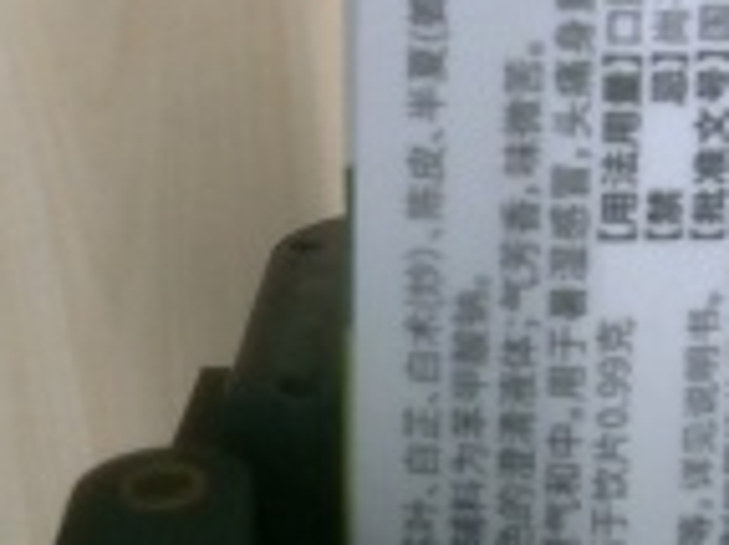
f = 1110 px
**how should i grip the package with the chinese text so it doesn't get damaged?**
gently, without squeezing hard

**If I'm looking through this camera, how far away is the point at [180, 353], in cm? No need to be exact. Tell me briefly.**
About 28 centimetres from the camera.

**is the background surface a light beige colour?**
yes, it is

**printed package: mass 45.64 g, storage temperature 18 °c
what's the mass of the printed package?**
45.64 g

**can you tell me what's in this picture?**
a blurry close-up of a pale package printed with sideways chinese text on the right, with dark gripper-like parts at the lower left and a light beige surface behind.

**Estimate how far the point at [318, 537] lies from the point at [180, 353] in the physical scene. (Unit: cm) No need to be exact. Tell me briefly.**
It's about 20 centimetres.

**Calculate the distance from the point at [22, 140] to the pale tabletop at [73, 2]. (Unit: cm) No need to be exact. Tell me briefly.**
I'd say 4 centimetres.

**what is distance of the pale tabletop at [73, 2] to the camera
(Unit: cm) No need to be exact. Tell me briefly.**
It's roughly 27 centimetres from the lens.

